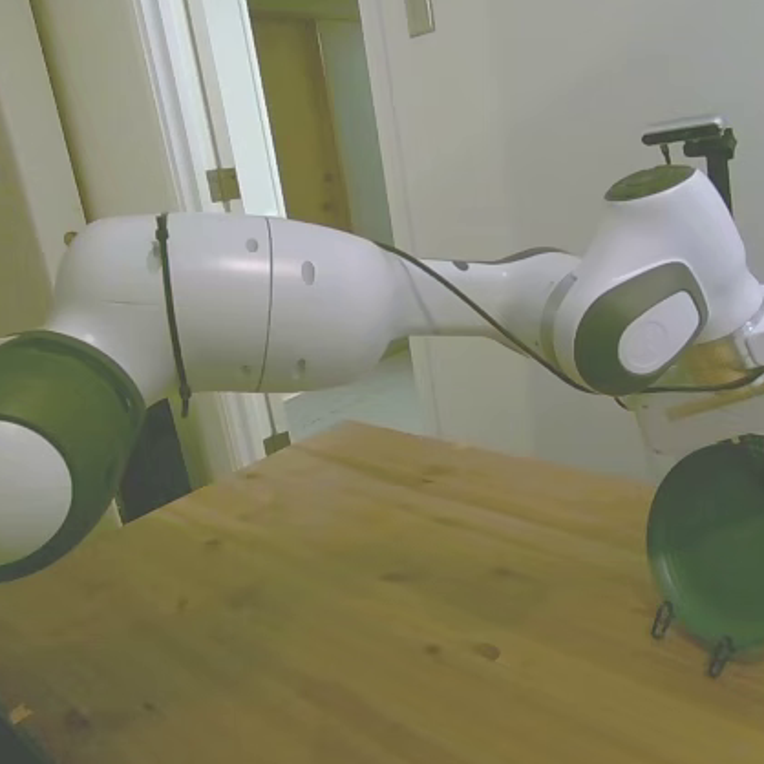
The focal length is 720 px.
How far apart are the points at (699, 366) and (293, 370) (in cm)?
32.8
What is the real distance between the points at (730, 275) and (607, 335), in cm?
11.5
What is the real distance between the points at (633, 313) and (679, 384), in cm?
15.2
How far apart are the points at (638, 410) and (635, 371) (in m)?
0.141
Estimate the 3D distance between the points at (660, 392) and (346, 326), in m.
0.320
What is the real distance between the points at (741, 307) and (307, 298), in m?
0.331
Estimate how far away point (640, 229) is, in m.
0.512
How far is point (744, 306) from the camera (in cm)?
54.9
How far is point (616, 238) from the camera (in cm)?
51.7
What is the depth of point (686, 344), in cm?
52.0
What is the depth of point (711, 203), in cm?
52.0
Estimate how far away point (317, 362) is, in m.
0.425
